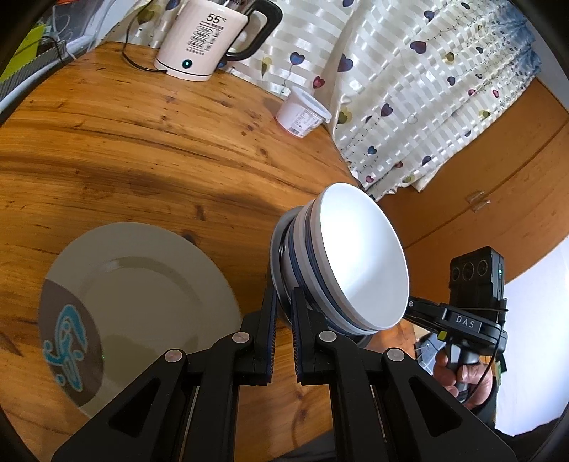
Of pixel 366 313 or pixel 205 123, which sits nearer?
pixel 366 313

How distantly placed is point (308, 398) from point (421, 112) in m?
1.07

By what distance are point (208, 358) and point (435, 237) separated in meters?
1.13

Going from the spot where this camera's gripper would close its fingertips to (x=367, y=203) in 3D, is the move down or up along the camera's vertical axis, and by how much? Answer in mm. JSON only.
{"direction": "up", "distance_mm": 65}

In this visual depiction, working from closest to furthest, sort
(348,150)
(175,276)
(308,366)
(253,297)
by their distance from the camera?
(308,366) < (175,276) < (253,297) < (348,150)

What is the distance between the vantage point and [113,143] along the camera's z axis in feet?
0.58

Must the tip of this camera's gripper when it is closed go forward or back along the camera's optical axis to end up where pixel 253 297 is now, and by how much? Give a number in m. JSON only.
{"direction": "forward", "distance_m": 0.079}

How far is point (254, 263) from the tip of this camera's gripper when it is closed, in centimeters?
10.5

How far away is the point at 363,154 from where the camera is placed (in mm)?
970

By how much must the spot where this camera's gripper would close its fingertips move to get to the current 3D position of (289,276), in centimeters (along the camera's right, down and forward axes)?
(0.4, -1.2, 0.0)

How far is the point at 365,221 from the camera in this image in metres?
0.18

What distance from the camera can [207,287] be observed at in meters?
0.15

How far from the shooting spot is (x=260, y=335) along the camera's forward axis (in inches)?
3.16

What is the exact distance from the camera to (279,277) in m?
0.13

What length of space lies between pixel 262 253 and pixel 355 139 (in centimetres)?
86.1

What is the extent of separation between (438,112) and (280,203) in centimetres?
91.9

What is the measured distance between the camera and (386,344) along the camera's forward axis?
1.014ft

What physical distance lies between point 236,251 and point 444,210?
106.2 cm

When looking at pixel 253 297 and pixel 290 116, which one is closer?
pixel 253 297

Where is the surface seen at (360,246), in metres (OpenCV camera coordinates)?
(0.065, 0.007, 0.177)

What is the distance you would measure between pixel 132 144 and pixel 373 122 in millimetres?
927

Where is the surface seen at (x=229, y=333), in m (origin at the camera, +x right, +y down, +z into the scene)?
(-0.038, 0.069, 0.145)

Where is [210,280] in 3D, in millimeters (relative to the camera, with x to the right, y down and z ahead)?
(-55, 32, 157)

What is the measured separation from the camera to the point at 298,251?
0.416 feet

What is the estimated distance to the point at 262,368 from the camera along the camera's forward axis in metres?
0.07

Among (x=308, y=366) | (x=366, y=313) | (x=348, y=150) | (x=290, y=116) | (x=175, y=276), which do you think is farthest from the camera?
(x=348, y=150)
